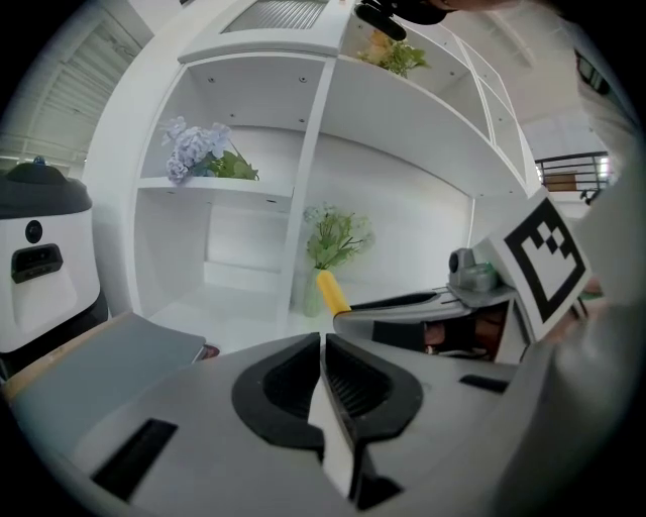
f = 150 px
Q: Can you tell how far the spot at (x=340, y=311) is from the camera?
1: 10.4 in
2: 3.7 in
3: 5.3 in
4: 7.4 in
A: 3
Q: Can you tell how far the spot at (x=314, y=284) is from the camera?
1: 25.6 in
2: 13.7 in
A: 2
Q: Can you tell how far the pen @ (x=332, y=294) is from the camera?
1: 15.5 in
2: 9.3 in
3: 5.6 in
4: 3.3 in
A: 3
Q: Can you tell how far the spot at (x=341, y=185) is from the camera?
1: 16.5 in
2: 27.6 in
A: 1
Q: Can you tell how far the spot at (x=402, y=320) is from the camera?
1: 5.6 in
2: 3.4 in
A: 2
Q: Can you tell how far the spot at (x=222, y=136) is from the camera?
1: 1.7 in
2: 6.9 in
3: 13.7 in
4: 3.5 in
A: 2
